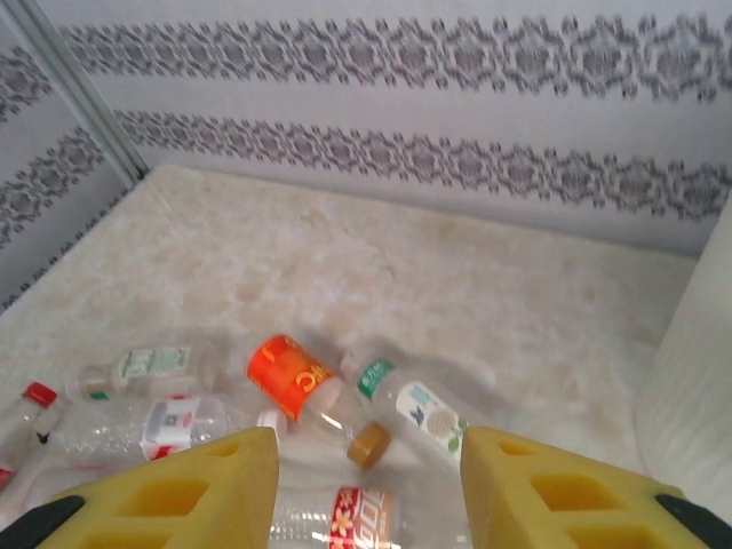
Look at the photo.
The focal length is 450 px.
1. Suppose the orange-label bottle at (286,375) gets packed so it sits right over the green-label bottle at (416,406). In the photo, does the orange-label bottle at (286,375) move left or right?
right
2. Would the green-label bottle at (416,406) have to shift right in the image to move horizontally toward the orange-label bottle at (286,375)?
no
